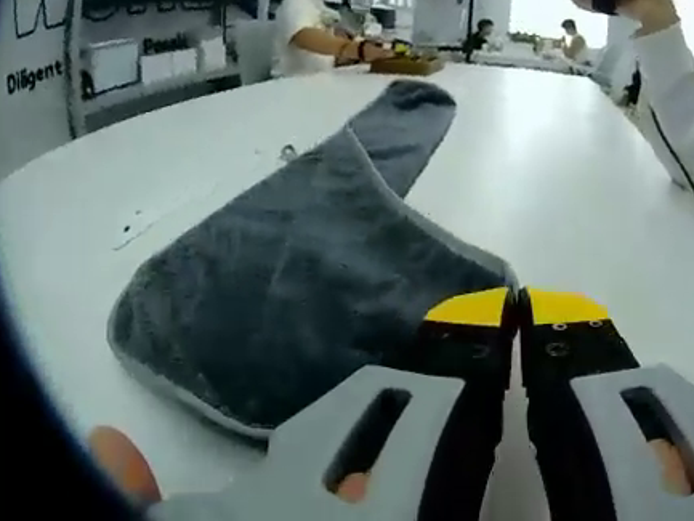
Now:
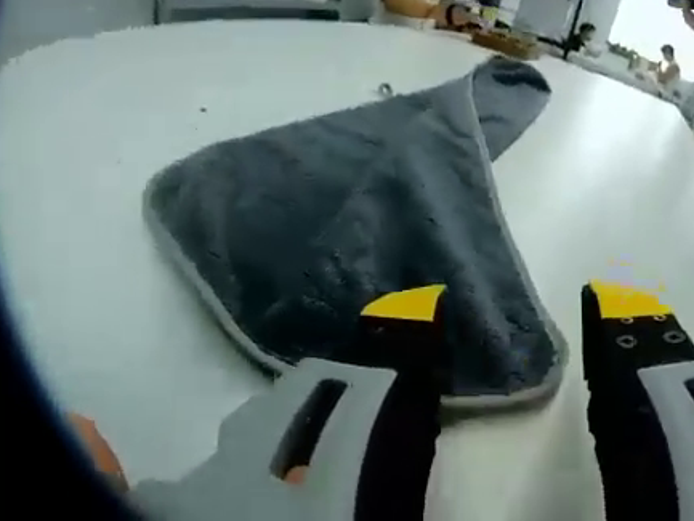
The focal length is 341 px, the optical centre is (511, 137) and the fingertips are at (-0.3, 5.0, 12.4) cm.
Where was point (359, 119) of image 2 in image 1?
[266, 194]
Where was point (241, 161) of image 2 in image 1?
[171, 273]
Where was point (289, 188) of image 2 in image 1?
[220, 286]
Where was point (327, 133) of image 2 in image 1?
[240, 219]
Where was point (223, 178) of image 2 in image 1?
[161, 294]
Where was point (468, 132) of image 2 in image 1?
[366, 179]
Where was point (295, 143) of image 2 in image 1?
[213, 240]
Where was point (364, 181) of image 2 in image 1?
[282, 264]
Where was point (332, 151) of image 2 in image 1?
[248, 237]
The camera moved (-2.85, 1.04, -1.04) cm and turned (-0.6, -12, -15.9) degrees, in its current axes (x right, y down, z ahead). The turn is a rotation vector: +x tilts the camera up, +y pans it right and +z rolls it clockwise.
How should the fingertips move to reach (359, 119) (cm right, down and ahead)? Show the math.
In image 1: (266, 194)
Lens distortion: too large to triangulate
Depth ≈ 32.3 cm
Right of the camera ≈ -15.5 cm
Down from the camera ≈ -1.8 cm
Offset = (right, down, depth) − fingertips = (-15.5, -1.8, 32.3) − (-0.3, 5.0, 12.4) = (-15.2, -6.8, 19.9) cm
Between the fingers? no
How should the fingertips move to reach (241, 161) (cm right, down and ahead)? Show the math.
In image 1: (171, 273)
Lens distortion: too large to triangulate
Depth ≈ 18.3 cm
Right of the camera ≈ -19.0 cm
Down from the camera ≈ 1.7 cm
Offset = (right, down, depth) − fingertips = (-19.0, 1.7, 18.3) − (-0.3, 5.0, 12.4) = (-18.7, -3.3, 5.9) cm
Between the fingers? no
